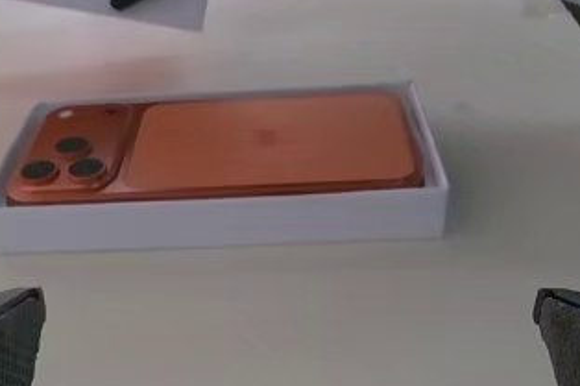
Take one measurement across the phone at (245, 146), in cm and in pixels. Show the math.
Real size ≈ 15.7 cm
Opposite edges: (21, 157), (412, 138)
Size in the image = √((412 − 21)² + (157 − 138)²) = 391 px
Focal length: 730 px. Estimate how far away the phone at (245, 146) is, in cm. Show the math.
Distance from the camera = focal length × real size / size in the image = 730 × 15.7 / 391 = 29.3 cm
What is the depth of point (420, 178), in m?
0.270
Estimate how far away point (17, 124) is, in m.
0.372
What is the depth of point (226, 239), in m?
0.280
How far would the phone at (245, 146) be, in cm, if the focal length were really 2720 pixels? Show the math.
Distance from the camera = focal length × real size / size in the image = 2720 × 15.7 / 391 = 109.2 cm
